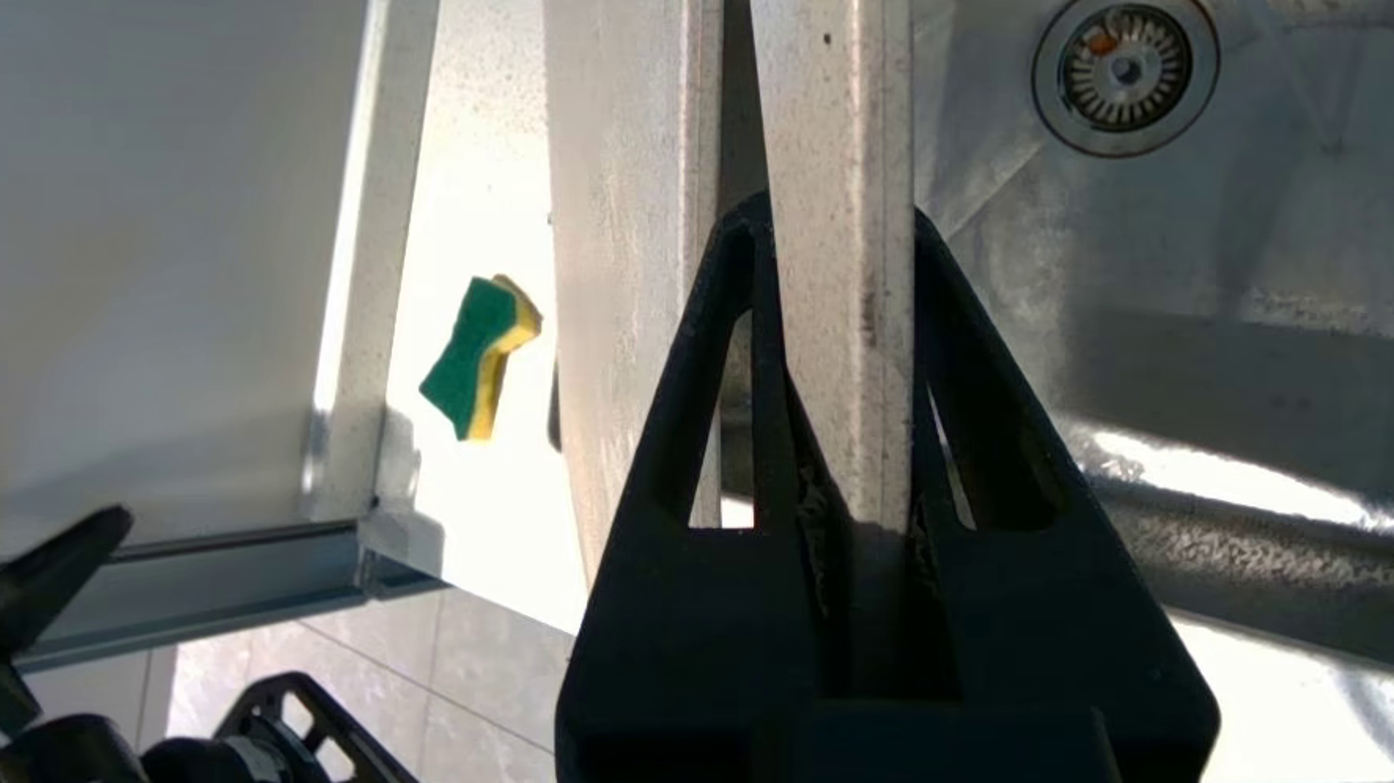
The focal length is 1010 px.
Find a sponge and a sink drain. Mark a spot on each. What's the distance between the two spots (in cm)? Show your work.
Sponge: at (499, 313), depth ≈ 64.9 cm
Sink drain: at (1128, 46), depth ≈ 66.6 cm
Gap in the image plane ≈ 44.8 cm
Depth gap = 66.6 - 64.9 = 1.7 cm
Straight-line distance = √(gap in the image plane² + depth gap²) = √(44.8² + 1.7²) = 44.8 cm
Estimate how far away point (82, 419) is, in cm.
58.2
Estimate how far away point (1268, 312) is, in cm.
59.6
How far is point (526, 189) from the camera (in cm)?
66.6
